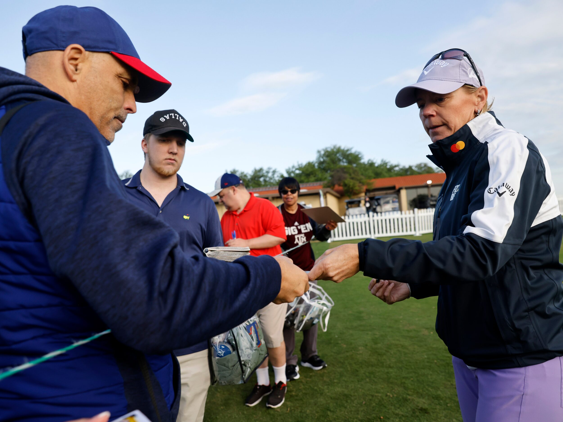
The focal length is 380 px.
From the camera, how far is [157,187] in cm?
321

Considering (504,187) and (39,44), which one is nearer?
(39,44)

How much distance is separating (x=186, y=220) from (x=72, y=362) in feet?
6.78

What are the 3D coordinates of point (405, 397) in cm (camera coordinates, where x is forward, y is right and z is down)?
(368, 121, 183)

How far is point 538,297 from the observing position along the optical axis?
5.37 feet

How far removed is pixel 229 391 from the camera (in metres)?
4.32

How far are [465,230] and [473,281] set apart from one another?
0.28m

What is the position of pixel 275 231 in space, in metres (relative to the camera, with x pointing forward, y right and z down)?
(4.65, -0.08, 0.25)

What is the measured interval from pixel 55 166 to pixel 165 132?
259 cm

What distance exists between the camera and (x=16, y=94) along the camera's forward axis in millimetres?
1000

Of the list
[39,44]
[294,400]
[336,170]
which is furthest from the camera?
[336,170]

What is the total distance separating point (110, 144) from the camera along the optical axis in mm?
1501

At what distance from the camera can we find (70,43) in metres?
1.18

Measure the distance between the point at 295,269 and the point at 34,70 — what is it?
106 centimetres

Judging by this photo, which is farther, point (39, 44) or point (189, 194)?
point (189, 194)

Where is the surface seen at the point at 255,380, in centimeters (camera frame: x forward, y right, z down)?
(455, -31, 204)

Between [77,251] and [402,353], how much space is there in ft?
15.4

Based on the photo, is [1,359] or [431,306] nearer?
[1,359]

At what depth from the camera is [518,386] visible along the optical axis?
1.64 metres

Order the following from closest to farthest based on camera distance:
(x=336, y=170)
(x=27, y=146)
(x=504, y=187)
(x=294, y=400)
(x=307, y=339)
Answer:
(x=27, y=146), (x=504, y=187), (x=294, y=400), (x=307, y=339), (x=336, y=170)

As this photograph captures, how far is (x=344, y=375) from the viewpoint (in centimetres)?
434

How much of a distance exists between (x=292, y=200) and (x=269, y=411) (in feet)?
9.98

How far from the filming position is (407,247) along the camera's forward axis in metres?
1.62
